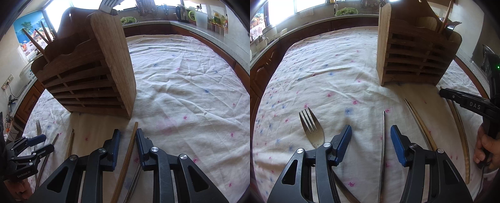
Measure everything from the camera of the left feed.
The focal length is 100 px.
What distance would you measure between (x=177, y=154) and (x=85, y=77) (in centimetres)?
13.0

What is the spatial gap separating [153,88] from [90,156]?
5.41 inches

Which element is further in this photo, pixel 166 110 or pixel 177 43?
pixel 177 43

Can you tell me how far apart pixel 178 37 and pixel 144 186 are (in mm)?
474

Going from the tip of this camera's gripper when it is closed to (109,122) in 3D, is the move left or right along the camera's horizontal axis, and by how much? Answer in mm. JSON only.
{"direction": "left", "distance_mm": 26}

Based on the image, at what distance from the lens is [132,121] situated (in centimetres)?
13.1

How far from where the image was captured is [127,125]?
12.9 centimetres

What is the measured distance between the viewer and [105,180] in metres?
0.089

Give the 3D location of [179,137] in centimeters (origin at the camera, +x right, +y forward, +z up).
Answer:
(6.4, 10.0, -3.7)

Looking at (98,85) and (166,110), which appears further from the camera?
(166,110)

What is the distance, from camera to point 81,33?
0.302 feet

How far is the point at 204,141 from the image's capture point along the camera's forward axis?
8.5 cm

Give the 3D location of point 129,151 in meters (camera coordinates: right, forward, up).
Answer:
(0.003, 0.106, -0.053)

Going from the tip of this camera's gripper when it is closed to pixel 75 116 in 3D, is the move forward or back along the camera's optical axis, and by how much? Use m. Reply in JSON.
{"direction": "forward", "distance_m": 0.035}

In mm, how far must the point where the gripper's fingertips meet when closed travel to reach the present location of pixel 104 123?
38

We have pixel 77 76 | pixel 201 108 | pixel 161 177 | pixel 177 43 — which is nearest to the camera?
pixel 161 177

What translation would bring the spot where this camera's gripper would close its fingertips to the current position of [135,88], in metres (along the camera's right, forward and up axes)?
(0.013, 0.025, 0.067)

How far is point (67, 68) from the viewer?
0.078m

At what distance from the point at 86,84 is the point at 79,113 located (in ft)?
0.306

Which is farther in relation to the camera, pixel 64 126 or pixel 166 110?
pixel 64 126

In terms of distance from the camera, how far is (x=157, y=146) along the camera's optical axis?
102mm

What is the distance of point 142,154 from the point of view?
7.3cm

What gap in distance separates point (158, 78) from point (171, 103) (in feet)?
0.202

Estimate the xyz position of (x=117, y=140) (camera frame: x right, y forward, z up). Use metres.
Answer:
(-0.010, 0.097, -0.036)

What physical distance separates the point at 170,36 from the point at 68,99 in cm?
42.3

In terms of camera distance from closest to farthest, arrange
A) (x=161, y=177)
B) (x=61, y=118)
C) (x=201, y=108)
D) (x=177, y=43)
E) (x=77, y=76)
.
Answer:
(x=161, y=177)
(x=77, y=76)
(x=201, y=108)
(x=61, y=118)
(x=177, y=43)

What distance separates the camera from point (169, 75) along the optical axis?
0.168 metres
